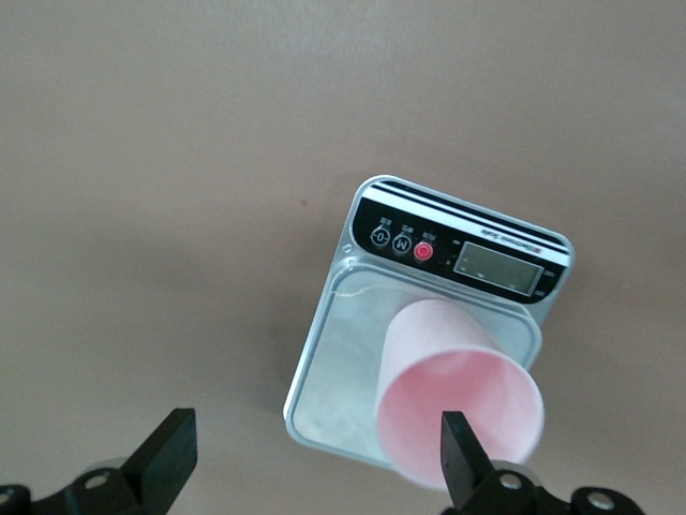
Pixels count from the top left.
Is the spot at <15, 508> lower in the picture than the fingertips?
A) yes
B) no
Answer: A
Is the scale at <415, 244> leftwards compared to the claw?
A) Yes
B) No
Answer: B
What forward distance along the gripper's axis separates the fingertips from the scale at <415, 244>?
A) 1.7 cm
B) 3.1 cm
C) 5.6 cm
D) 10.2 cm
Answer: D
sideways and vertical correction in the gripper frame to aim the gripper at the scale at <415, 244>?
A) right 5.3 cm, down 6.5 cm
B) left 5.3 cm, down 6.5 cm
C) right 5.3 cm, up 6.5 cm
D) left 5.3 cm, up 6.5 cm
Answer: C
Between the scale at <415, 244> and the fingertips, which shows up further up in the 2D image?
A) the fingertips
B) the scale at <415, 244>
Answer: B
